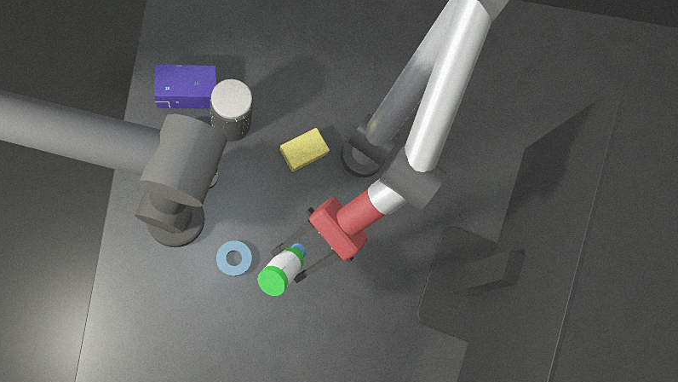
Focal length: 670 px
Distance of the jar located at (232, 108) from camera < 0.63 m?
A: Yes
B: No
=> B: No
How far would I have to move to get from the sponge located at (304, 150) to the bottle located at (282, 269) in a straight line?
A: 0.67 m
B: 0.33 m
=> B: 0.33 m
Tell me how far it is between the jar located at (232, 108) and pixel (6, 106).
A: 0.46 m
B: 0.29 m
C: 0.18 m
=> A: 0.46 m
